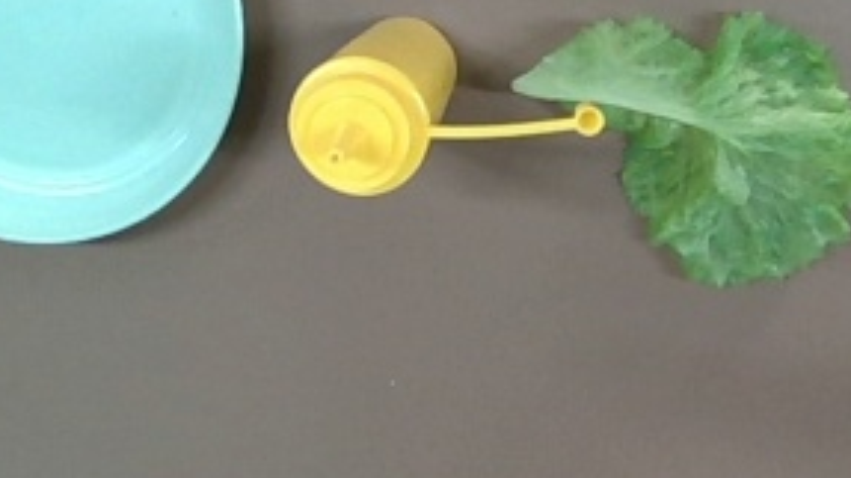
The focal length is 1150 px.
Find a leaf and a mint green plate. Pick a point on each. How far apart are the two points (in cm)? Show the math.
Leaf: pixel (748, 164), depth ≈ 51.0 cm
Mint green plate: pixel (16, 16), depth ≈ 51.3 cm
Offset in the image plane ≈ 33.5 cm
Depth offset = 51.3 - 51.0 = 0.3 cm
Distance = √(offset in the image plane² + depth offset²) = √(33.5² + 0.3²) = 33.5 cm
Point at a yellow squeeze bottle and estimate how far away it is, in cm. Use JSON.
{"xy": [366, 111], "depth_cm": 37.5}
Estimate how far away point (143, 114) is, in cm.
52.1
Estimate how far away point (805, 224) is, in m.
0.524
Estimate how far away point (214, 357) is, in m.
0.564
